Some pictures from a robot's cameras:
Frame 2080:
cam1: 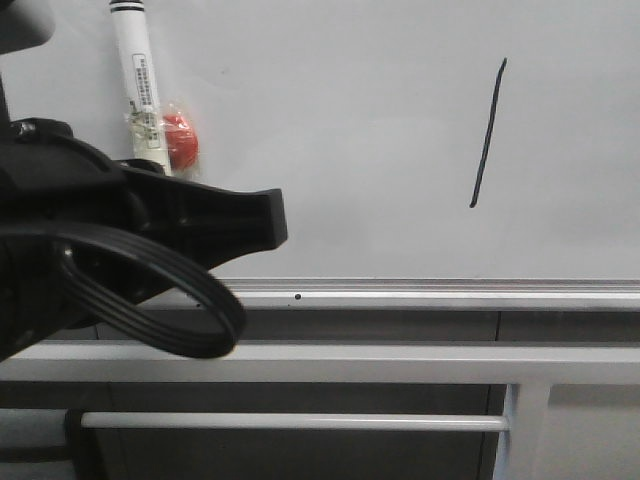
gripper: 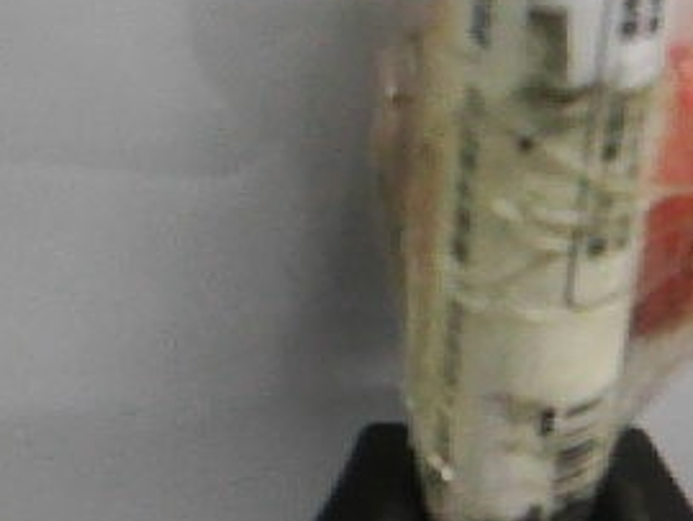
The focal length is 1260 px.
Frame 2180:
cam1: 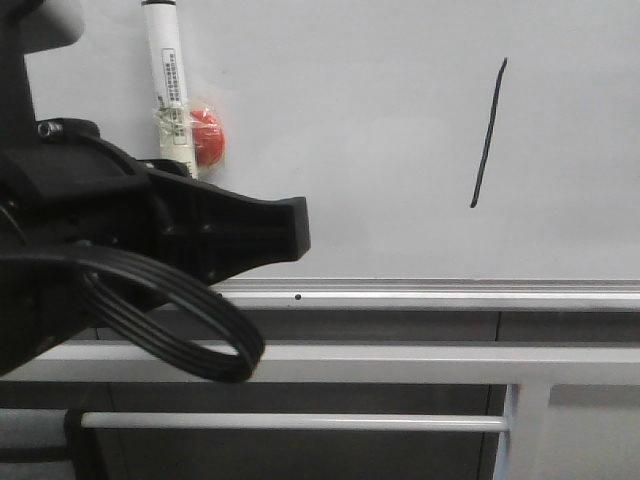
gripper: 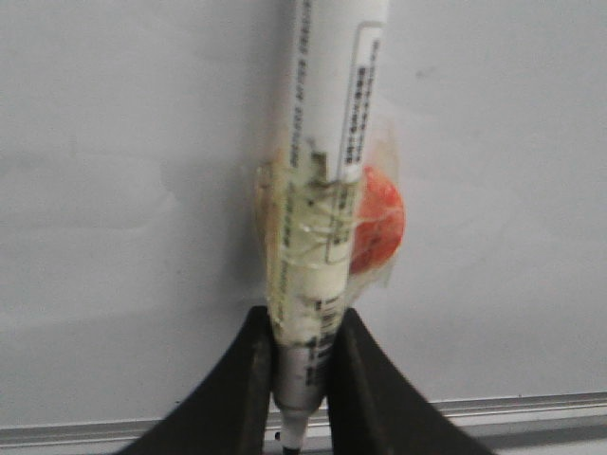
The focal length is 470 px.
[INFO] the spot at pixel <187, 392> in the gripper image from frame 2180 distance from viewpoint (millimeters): 174
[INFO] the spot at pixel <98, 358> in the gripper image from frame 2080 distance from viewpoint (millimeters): 156
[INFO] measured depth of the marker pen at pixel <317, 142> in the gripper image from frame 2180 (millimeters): 90
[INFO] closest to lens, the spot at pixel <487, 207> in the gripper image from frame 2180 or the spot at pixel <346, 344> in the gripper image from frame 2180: spot at pixel <346, 344> in the gripper image from frame 2180
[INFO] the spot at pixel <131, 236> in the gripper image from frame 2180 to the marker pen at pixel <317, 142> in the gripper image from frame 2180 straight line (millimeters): 69
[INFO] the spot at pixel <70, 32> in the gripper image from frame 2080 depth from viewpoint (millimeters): 128
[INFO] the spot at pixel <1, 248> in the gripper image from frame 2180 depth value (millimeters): 131
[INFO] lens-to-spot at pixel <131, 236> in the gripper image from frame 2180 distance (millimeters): 132
